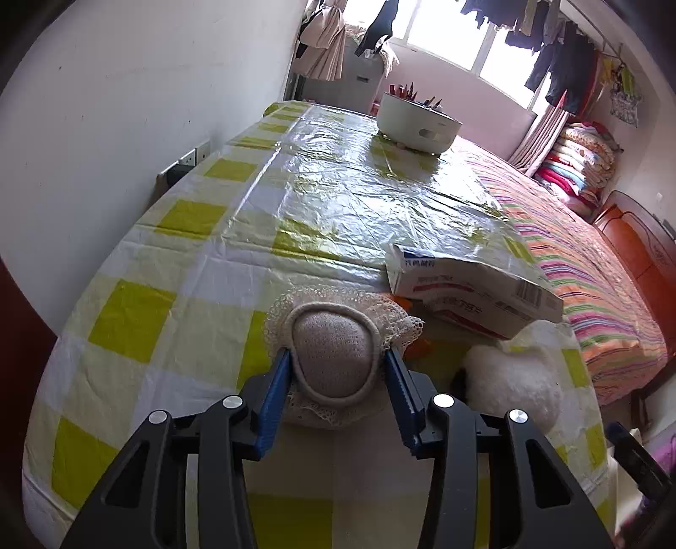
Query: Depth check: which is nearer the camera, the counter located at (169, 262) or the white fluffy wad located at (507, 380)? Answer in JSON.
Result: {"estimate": "white fluffy wad"}
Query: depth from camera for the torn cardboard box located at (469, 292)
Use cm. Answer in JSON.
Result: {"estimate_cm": 16.8}
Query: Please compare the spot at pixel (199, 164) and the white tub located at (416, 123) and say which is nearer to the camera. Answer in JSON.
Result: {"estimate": "spot at pixel (199, 164)"}
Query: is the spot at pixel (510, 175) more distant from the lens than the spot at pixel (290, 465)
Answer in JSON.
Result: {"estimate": true}
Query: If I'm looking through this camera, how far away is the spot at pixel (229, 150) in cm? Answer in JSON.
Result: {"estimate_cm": 31.5}
